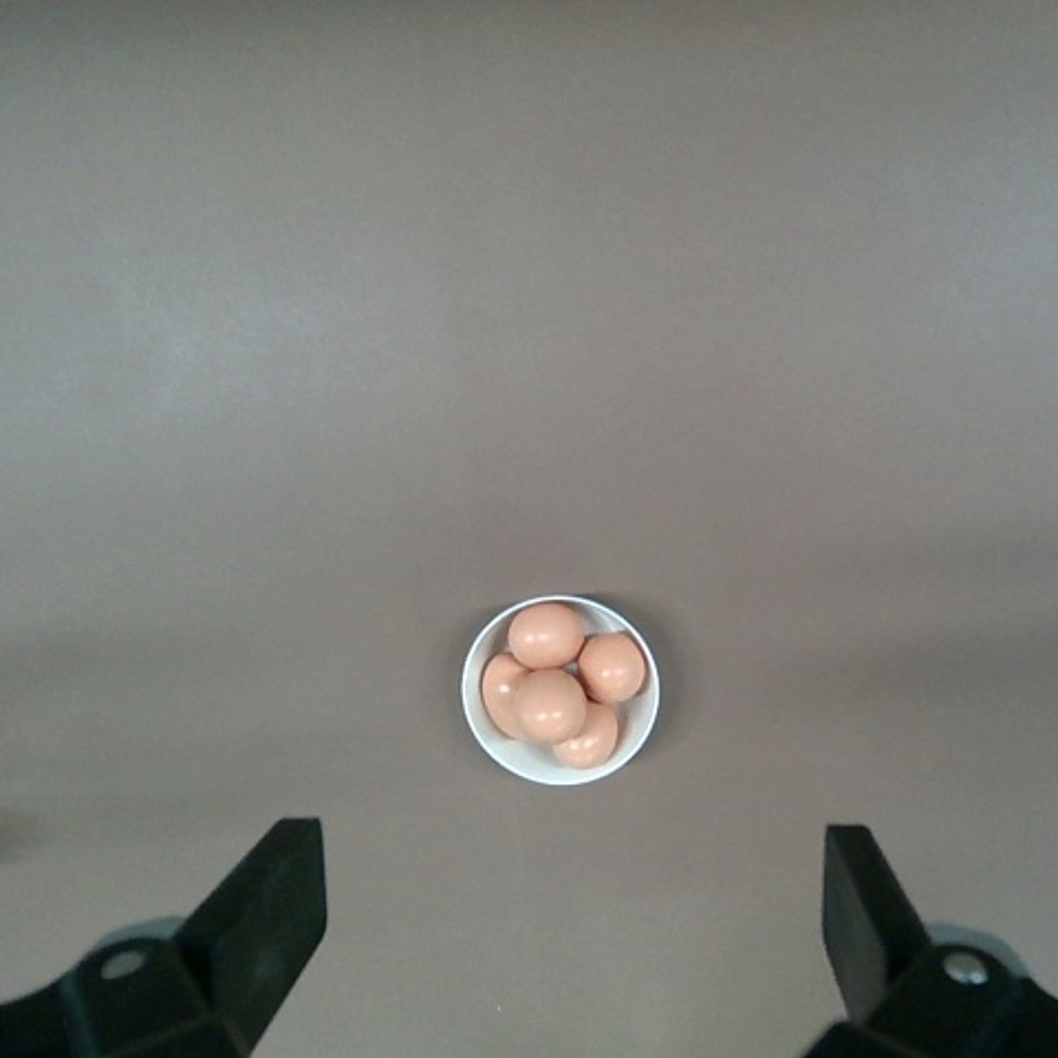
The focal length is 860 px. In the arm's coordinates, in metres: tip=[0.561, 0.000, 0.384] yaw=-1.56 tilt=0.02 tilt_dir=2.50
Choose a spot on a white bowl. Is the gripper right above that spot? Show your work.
White bowl: pixel (532, 761)
Going straight down, the gripper lands at: (621, 547)
Error right in the image: about -0.056 m
Error up in the image: about -0.128 m
Image right, in the arm's axes = (cos(yaw), sin(yaw)) = (cos(-1.56), sin(-1.56)) = (0.011, -1.000)
Image up, in the arm's axes = (-sin(yaw), cos(yaw)) = (1.000, 0.011)
Move = error right * image right + error up * image up = -0.056 * (0.011, -1.000) + (-0.128) * (1.000, 0.011) = (-0.129, 0.055) m
Target = tip + move = (0.561, 0.000) + (-0.129, 0.055) = (0.432, 0.055) m
Distance to move = sqrt((-0.129)^2 + 0.055^2) = 0.140 m
Lined up (within 0.02 m)? 0.140 >= 0.02, so no
